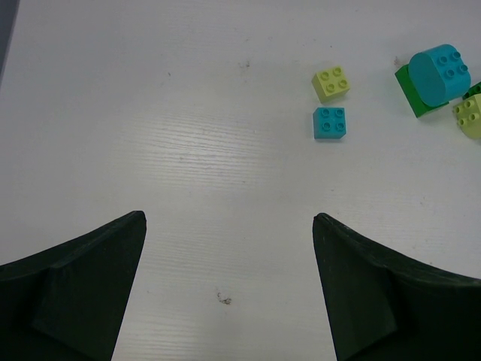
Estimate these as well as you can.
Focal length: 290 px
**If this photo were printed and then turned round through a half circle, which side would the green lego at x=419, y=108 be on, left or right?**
Left

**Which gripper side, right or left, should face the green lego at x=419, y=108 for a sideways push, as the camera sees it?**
Right

